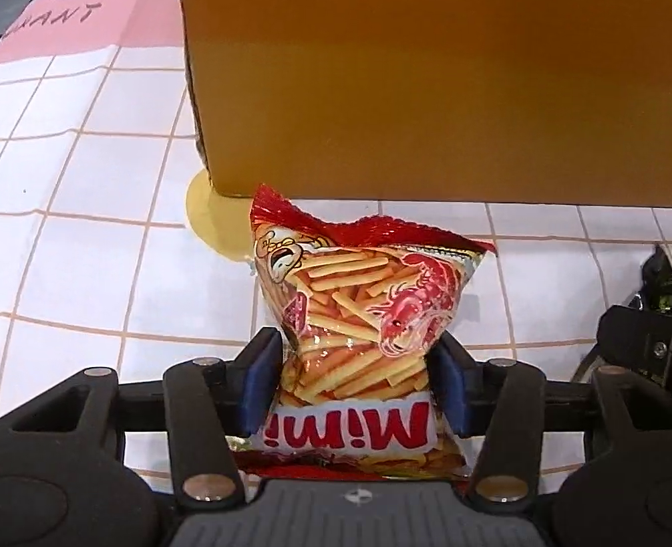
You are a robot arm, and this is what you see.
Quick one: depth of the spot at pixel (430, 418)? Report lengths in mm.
It's 119 mm away.
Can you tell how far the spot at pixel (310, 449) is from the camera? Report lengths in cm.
11.8 cm or so.
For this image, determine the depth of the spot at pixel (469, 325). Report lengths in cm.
The depth is 18.2 cm.
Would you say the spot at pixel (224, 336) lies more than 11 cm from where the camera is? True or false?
True
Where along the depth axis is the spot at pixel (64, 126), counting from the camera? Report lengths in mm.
I'd say 216 mm.
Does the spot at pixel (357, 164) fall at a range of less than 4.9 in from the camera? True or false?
False
